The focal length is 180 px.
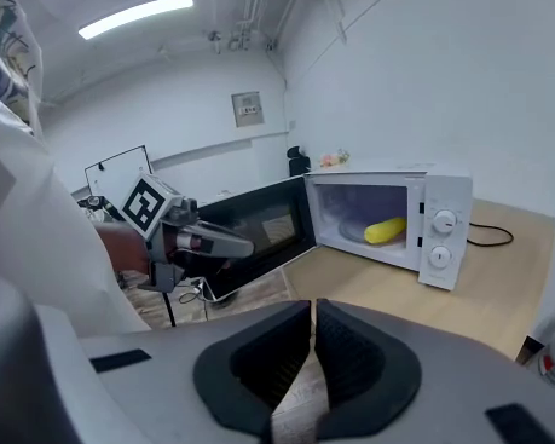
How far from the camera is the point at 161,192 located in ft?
0.734

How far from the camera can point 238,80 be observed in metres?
2.535

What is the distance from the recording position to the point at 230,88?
255.5 cm

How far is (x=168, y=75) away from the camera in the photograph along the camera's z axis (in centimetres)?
225.9

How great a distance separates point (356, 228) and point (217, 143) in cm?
284.2

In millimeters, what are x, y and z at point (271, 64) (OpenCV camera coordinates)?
(-217, -2671, 2542)

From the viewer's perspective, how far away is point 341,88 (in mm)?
1400

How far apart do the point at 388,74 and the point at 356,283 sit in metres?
1.350

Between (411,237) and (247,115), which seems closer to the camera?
(411,237)

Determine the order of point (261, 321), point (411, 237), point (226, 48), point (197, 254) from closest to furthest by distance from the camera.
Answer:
point (261, 321), point (197, 254), point (411, 237), point (226, 48)

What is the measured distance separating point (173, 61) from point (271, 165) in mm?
2412

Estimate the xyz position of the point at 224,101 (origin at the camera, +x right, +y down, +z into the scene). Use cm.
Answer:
(-91.9, -190.1, 260.0)

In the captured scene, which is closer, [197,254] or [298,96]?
[197,254]

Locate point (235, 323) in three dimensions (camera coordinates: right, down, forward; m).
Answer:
(-0.021, 0.048, 0.082)

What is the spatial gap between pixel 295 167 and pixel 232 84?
1741mm

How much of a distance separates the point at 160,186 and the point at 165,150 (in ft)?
10.118

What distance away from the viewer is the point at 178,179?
2.812 metres

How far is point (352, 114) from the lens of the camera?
4.529ft

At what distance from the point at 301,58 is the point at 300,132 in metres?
1.063

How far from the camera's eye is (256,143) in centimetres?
293.2

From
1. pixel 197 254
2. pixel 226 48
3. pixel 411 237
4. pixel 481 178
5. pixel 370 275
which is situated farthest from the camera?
pixel 226 48

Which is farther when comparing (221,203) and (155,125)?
(155,125)

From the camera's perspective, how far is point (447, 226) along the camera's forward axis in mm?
227
